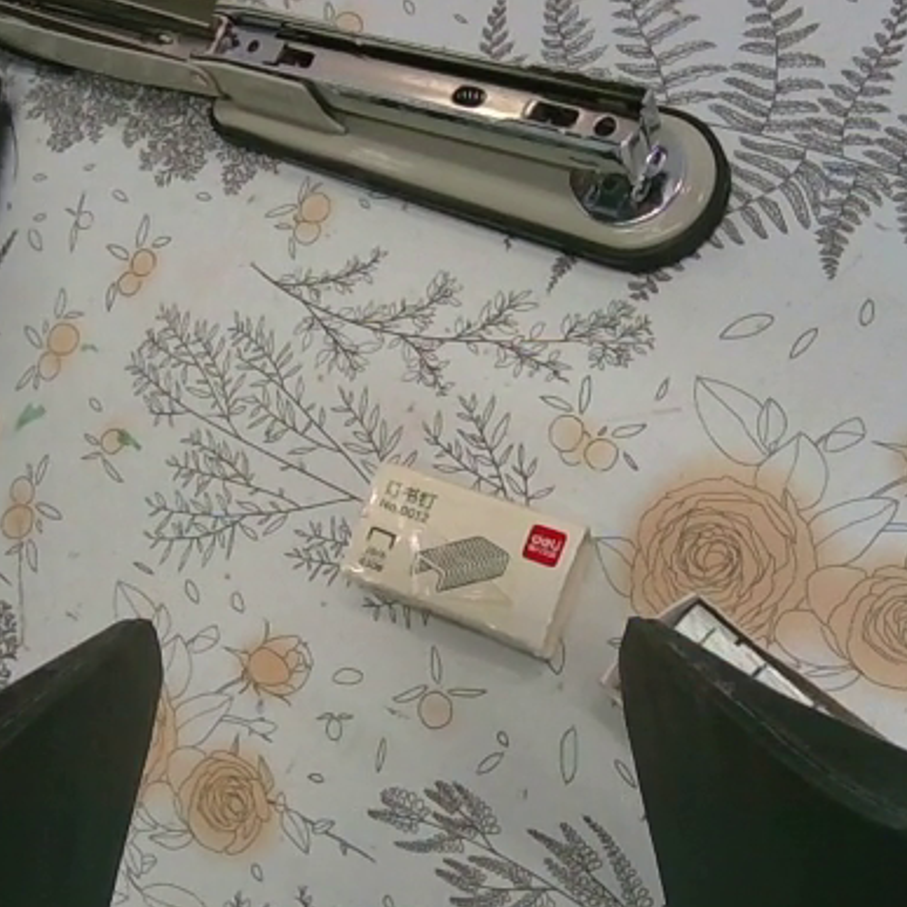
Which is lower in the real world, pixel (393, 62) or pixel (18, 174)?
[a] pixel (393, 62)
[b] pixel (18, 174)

[b]

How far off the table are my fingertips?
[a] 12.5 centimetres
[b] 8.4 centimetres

[b]

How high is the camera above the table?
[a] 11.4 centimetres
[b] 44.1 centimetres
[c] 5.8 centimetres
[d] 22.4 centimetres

[d]

